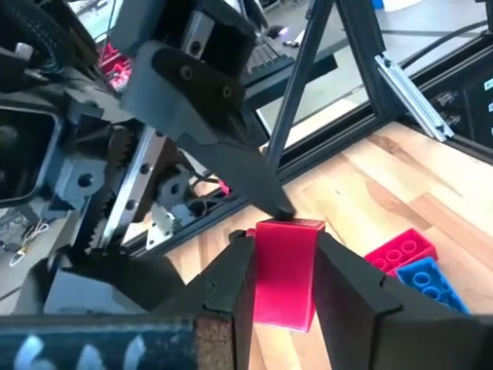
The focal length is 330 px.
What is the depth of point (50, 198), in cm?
14.7
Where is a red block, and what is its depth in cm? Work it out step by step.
Position in the image: (286, 269)
Edges: (275, 326), (287, 222)
Size in the image = √((287 - 275)² + (326 - 222)²) = 105 px
Physical size ≈ 3.2 cm
Depth = focal length × physical size / size in the image = 330 × 3.2 / 105 = 10.1 cm
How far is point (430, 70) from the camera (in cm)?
53.9
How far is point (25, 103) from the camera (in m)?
0.124
